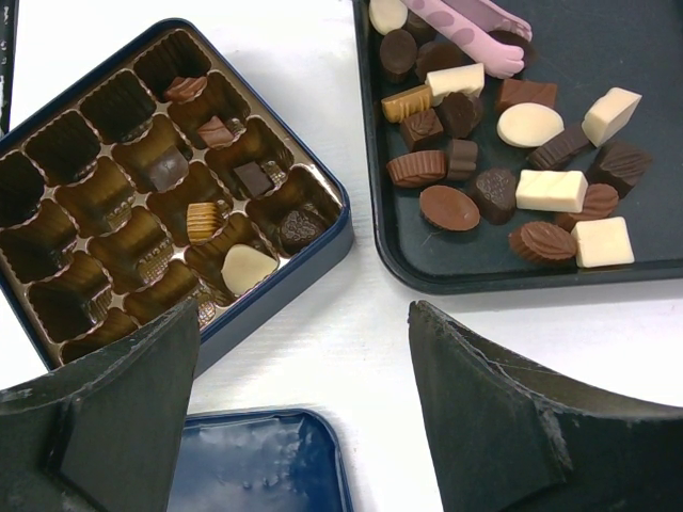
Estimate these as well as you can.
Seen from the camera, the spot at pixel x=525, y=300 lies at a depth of 28.5 cm.
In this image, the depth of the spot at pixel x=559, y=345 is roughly 27.7 cm.
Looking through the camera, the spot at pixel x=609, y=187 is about 28.3 cm away.
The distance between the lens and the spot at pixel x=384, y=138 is 31.0 cm.
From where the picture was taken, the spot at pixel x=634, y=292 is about 28.3 cm away.
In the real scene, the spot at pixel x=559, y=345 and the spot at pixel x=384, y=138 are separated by 16.6 cm, point to point.
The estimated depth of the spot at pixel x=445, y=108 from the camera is 30.5 cm.
